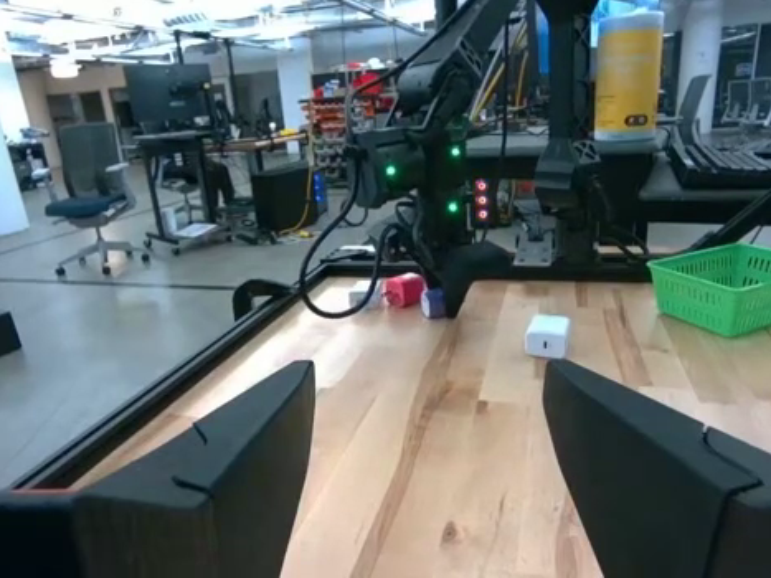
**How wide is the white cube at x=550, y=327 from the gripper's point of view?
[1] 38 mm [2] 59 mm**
1

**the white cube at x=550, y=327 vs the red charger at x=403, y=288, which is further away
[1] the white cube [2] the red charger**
2

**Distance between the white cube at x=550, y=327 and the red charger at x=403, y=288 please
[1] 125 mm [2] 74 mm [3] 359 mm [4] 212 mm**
4

